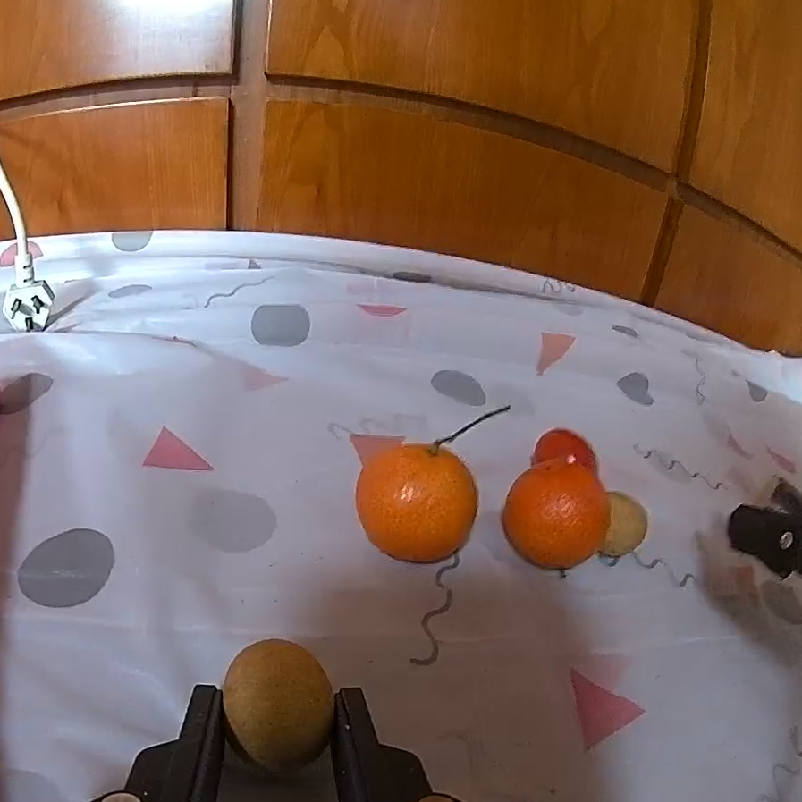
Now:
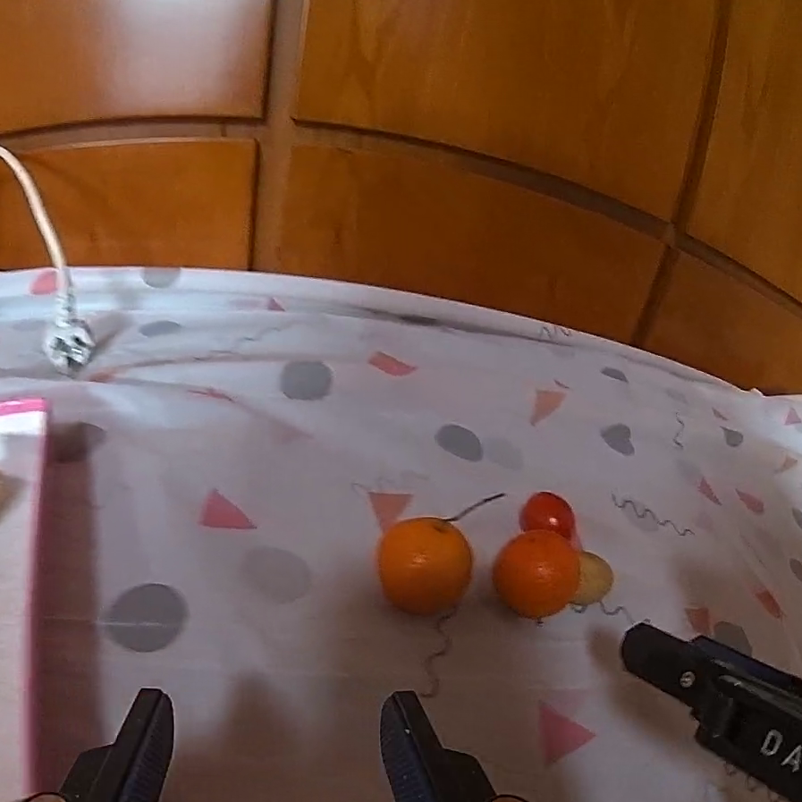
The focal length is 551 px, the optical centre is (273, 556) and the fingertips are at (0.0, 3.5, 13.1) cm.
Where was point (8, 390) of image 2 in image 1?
out of view
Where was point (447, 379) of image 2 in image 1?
[442, 324]
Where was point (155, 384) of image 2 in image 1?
[112, 333]
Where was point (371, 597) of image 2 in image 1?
[351, 544]
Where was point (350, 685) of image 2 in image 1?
[320, 646]
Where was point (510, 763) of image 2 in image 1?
[534, 749]
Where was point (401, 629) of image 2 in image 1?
[389, 581]
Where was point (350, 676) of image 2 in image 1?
[320, 636]
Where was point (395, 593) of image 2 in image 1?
[381, 536]
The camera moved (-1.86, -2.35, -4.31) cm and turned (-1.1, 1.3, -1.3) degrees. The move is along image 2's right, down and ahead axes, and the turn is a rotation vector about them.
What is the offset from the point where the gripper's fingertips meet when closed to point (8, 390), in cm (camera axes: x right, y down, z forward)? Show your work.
In image 1: out of view, so can't triangulate
Estimated depth ≈ 27.5 cm
Right of the camera ≈ -15.0 cm
Down from the camera ≈ -9.4 cm
Offset = (right, down, depth) - fingertips = (-15.0, -9.4, 27.5) - (0.0, 3.5, 13.1) = (-15.0, -12.9, 14.4) cm
If I closed now, would that point be between the fingertips? no
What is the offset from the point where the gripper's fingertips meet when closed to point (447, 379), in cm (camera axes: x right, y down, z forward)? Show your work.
In image 1: (442, 324)
Lens distortion: too large to triangulate
Estimated depth ≈ 31.4 cm
Right of the camera ≈ 10.7 cm
Down from the camera ≈ -10.9 cm
Offset = (right, down, depth) - fingertips = (10.7, -10.9, 31.4) - (0.0, 3.5, 13.1) = (10.7, -14.4, 18.3) cm
If I closed now, would that point be between the fingertips? no
